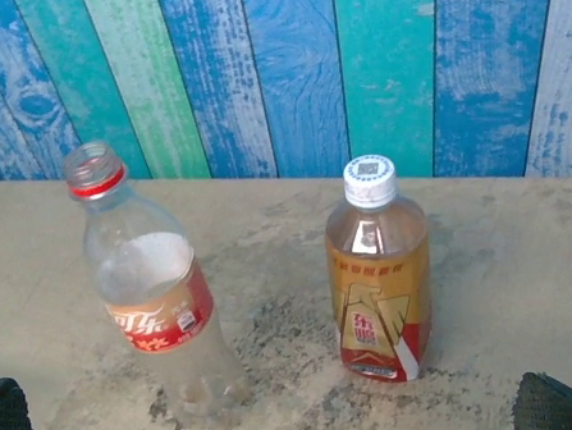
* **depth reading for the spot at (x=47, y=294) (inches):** 21
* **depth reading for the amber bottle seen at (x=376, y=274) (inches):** 12
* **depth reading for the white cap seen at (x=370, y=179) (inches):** 11
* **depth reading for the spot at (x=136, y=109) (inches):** 25
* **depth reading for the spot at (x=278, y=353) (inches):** 17
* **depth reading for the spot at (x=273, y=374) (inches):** 16
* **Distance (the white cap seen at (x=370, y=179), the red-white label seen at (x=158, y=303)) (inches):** 5
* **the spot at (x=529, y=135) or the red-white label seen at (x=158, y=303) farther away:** spot at (x=529, y=135)
